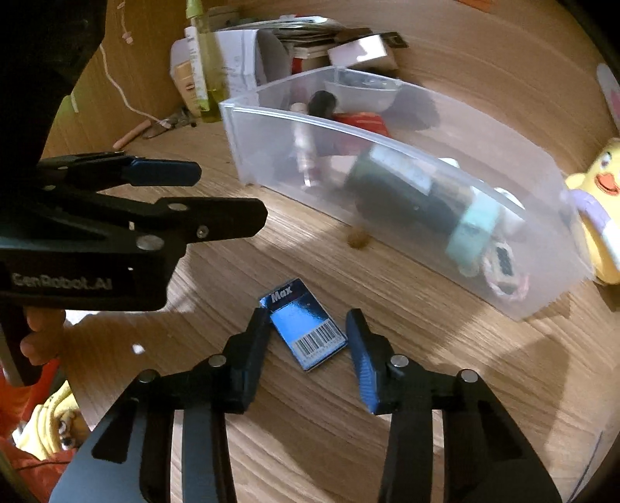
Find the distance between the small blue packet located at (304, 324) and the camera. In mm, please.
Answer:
~122 mm
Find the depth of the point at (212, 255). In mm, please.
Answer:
~157 mm
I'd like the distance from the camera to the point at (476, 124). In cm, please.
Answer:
~16 cm
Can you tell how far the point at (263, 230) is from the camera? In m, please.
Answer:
~0.17 m
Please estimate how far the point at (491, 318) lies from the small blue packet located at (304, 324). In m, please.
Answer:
~0.13 m
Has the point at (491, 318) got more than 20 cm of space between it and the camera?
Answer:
no
